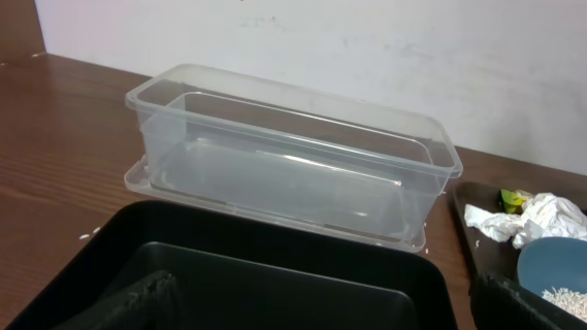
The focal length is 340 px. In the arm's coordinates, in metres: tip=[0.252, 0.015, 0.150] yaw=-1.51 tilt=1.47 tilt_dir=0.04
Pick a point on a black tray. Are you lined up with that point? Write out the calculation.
Black tray: at (291, 268)
Where the gripper would land if it went straight down: below the image
Error right in the image ≈ 0.004 m
Error up in the image ≈ 0.145 m
Image right, in the arm's axes = (cos(yaw), sin(yaw)) = (cos(-1.51), sin(-1.51)) = (0.061, -0.998)
Image up, in the arm's axes = (-sin(yaw), cos(yaw)) = (0.998, 0.061)
Move = error right × image right + error up × image up = 0.004 × (0.061, -0.998) + 0.145 × (0.998, 0.061) = (0.145, 0.005) m
New position = tip + move = (0.252, 0.015) + (0.145, 0.005) = (0.397, 0.020) m
Length of the move = √(0.145² + 0.005²) = 0.145 m
Lined up (within 0.02 m)? 0.145 ≥ 0.02, so no
